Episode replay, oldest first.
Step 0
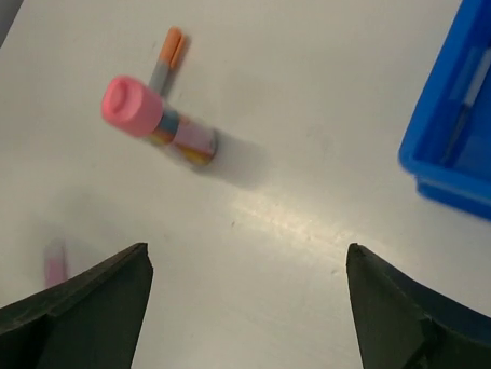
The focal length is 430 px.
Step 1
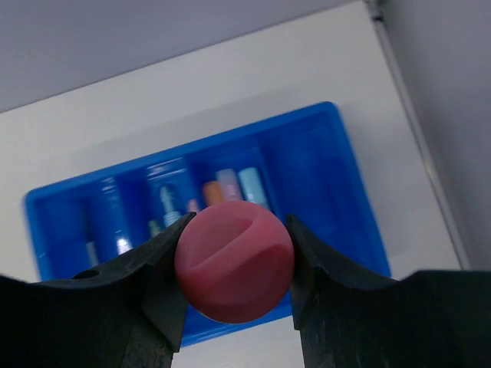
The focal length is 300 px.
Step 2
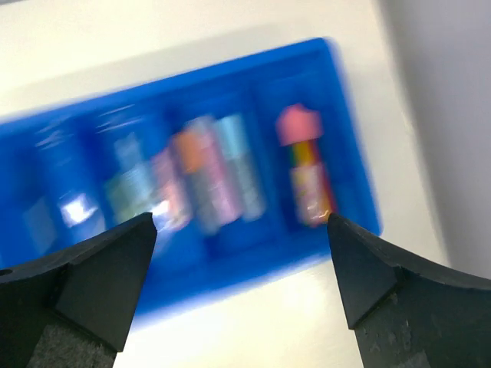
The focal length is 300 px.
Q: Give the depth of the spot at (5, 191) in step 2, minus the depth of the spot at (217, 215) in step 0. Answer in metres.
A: -0.117 m.
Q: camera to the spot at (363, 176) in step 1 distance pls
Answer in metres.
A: 0.392 m.
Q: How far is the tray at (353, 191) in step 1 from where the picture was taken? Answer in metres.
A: 0.314 m.
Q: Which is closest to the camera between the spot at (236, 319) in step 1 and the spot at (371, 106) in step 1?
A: The spot at (236, 319) in step 1.
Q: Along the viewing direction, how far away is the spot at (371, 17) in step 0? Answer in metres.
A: 0.394 m.
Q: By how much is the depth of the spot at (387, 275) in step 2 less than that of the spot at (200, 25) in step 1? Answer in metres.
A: 0.296 m.
